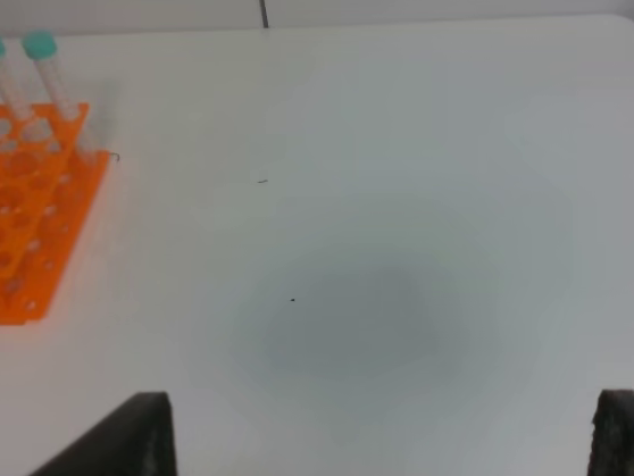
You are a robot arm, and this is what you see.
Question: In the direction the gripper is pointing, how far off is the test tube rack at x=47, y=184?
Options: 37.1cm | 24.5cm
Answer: 37.1cm

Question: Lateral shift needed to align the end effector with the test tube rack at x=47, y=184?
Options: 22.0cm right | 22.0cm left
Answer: 22.0cm left

